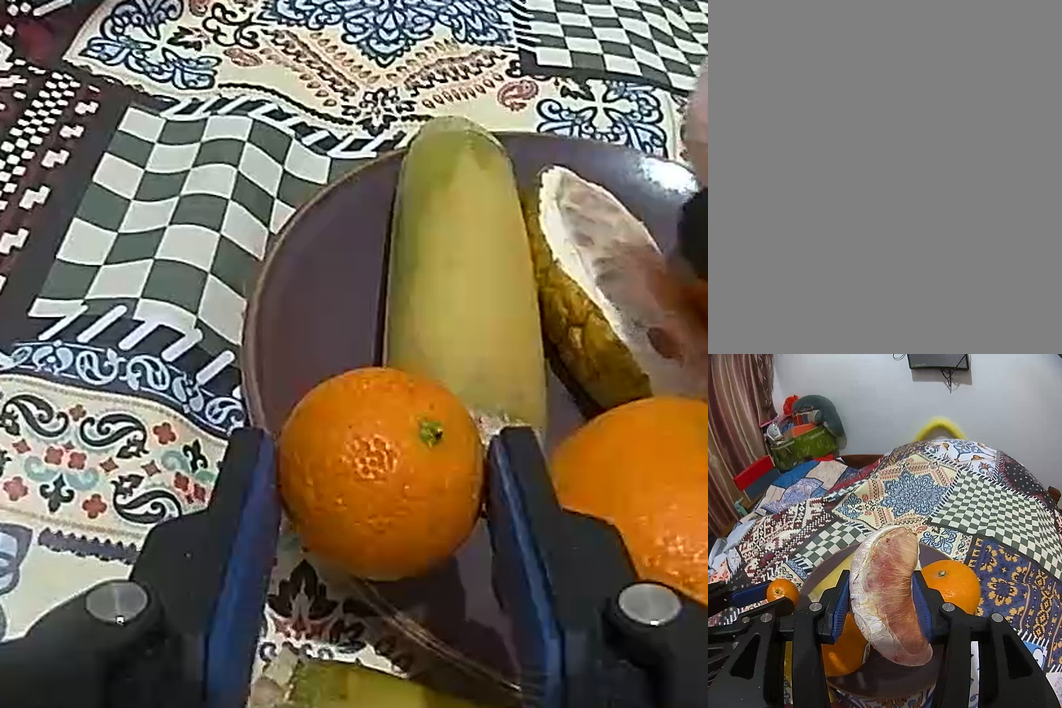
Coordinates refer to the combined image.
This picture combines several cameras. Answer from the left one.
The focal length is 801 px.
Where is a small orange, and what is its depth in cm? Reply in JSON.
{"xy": [381, 473], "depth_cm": 10.9}
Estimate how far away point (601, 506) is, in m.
0.129
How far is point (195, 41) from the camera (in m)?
0.294
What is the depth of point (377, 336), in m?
0.194
